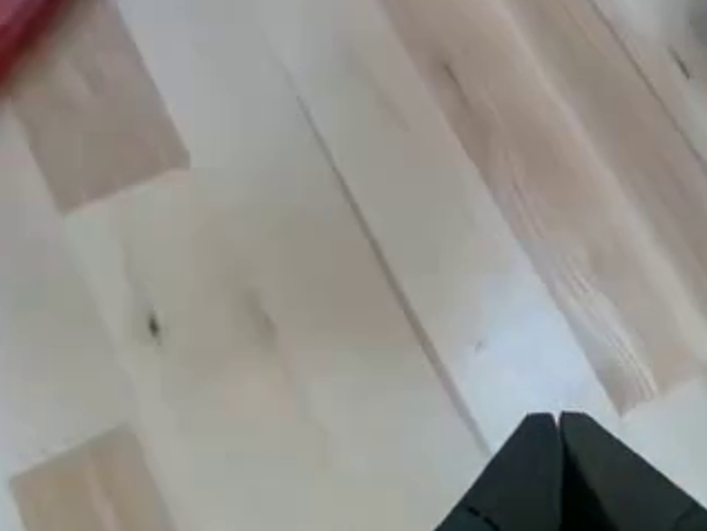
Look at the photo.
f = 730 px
> Are the camera and the surface at (x=288, y=264) separated by more than 100 mm? Return a boolean.
true
> Distance of the surface at (x=496, y=396) from the lens? Tell me briefly.
I'd estimate 224 mm.
> distance from camera to the surface at (x=190, y=206)? Tell me briefly.
Maybe 258 mm.
> depth from camera for the surface at (x=402, y=467)
Tell me briefly.
Approximately 219 mm.
> does the surface at (x=161, y=516) sit further than 400 mm away from the lens
Return a boolean.
false
> what is distance between the surface at (x=288, y=264) and the surface at (x=190, y=206)
Tell me briefly.
They're about 39 mm apart.
> What's the distance from my viewpoint to the surface at (x=580, y=460)? Tell me briefly.
About 82 mm from the camera.
